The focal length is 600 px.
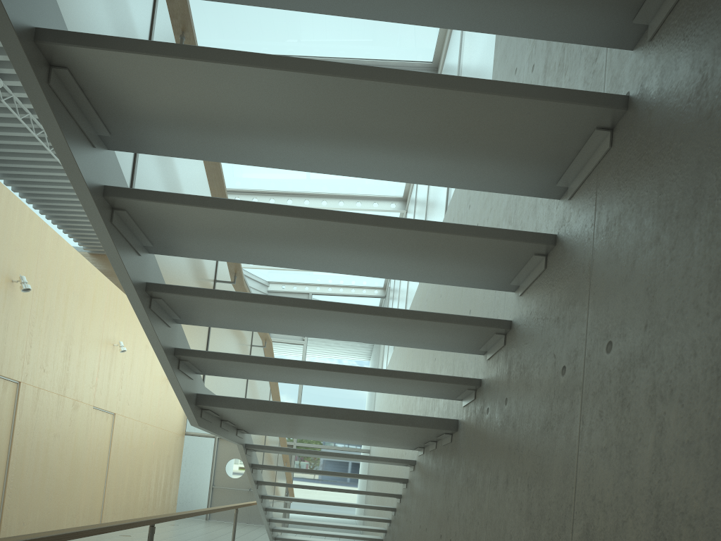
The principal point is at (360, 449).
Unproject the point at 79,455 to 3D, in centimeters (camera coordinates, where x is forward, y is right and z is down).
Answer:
(921, -433, 9)

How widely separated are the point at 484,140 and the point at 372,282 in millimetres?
13851

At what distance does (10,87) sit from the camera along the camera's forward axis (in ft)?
22.7

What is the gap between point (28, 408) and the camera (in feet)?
25.0

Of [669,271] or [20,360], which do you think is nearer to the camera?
[669,271]

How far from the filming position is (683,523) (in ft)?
3.64

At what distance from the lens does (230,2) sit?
1.51m

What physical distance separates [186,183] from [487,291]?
5.17 ft

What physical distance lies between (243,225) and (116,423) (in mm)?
9349

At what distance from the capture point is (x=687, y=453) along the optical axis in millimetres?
1117

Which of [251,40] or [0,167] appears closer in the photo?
[251,40]

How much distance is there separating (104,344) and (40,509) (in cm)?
298

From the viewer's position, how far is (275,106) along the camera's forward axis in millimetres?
1664

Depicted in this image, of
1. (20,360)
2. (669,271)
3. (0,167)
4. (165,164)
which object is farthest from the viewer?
(0,167)

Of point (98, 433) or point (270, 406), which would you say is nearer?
point (270, 406)

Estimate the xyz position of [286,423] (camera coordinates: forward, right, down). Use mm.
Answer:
(3918, -482, -174)

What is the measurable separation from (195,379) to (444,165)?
1.97 m

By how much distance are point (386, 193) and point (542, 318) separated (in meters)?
9.10

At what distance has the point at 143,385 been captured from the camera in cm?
1174

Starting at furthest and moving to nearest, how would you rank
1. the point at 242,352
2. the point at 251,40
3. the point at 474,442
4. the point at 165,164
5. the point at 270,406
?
the point at 251,40 > the point at 242,352 > the point at 270,406 > the point at 474,442 > the point at 165,164

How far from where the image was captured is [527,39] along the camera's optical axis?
106 inches

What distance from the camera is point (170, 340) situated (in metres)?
2.84

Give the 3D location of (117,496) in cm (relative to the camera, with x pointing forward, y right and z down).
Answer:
(1098, -445, 86)
